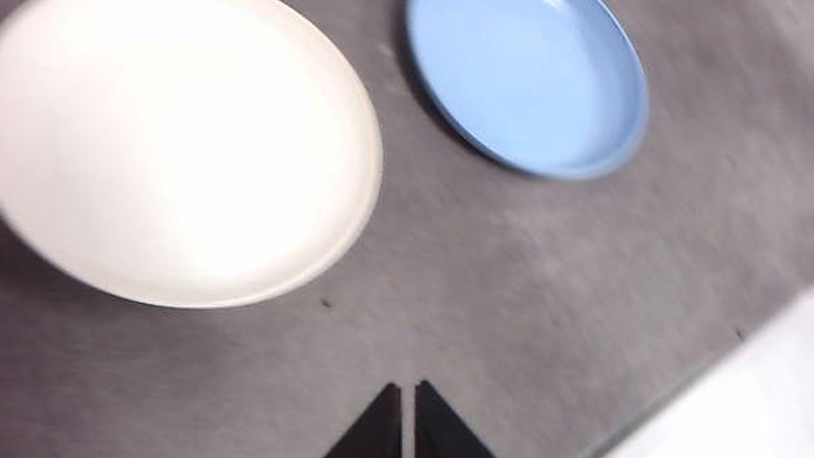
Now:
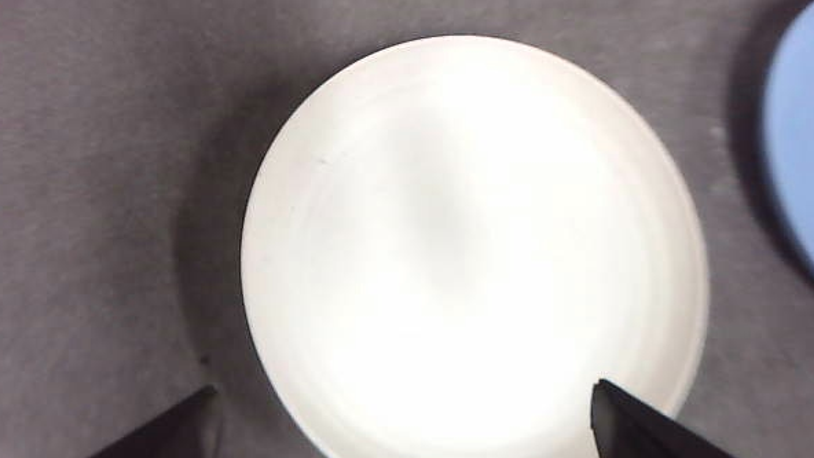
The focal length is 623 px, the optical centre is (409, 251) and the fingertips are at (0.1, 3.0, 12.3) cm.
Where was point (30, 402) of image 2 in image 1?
out of view
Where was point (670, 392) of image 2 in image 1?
[352, 220]
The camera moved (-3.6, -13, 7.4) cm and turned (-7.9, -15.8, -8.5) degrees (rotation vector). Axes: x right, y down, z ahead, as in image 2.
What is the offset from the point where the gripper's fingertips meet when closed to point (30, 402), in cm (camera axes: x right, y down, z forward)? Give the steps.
Match in image 1: out of view, so can't triangulate
Depth by eye: about 24.8 cm
Right of the camera: about -14.9 cm
Down from the camera: about 6.0 cm
Offset = (right, down, depth) - fingertips = (-14.9, 6.0, 24.8) - (0.1, 3.0, 12.3) = (-15.0, 3.0, 12.5) cm
Between the fingers? no
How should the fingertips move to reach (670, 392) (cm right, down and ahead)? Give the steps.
Match in image 1: (352, 220)
Lens distortion: small
Without the rotation = (352, 220) rotated by (7.9, 15.8, 8.5) degrees = (537, 136)
Parallax in y = 136 - 392 = -256 px
Pixels from centre = 136 - 251 = -115 px
Depth = (focal length * move down - pixels from centre * move ahead) / parallax = (623 * (-13) - (-115) * 7.4) / (-256) = (-8099 - (-851)) / (-256) = -7248 / (-256) = 28.3 cm
Right of the camera = (x - centre x) * depth / focal length = (670 - 409) * 28.3 / 623 = 11.9 cm
Down from the camera = (y - centre y) * depth / focal length = (392 - 251) * 28.3 / 623 = 6.4 cm
Offset = (right, down, depth) - fingertips = (11.9, 6.4, 28.3) - (0.1, 3.0, 12.3) = (11.8, 3.4, 16.0) cm
Between the fingers? no
